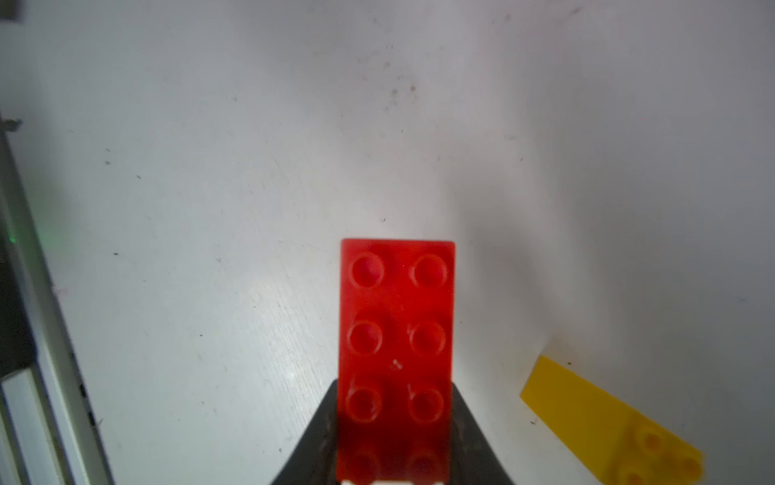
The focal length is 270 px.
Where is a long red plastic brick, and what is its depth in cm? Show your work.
Pixel: (394, 398)
Opposite edges: (339, 361), (451, 364)
Size in the image = sqrt((451 - 339)^2 + (364 - 361)^2) = 112 px
Physical size ≈ 3.0 cm
Depth = focal length * physical size / size in the image = 270 * 3.0 / 112 = 7.2 cm
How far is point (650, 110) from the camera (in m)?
0.199
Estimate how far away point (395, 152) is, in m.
0.201
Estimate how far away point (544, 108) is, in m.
0.201
